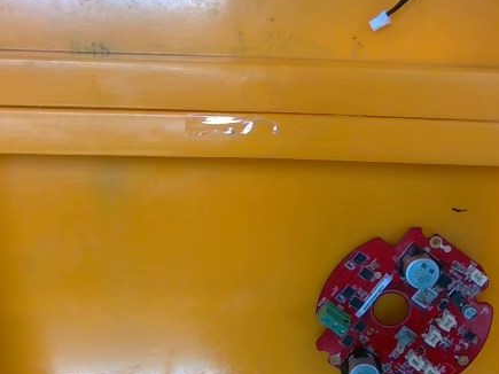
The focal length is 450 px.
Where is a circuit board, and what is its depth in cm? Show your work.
Position in the image: (444, 322)
Edge pixels: (347, 257), (462, 371)
Size in the image = √((462 − 347)² + (371 − 257)²) = 162 px
True size ≈ 9.2 cm
Distance = focal length × true size ÷ size in the image = 450 × 9.2 ÷ 162 = 25.6 cm
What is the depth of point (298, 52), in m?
0.20
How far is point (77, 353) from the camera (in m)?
0.26
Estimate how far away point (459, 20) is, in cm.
20.0
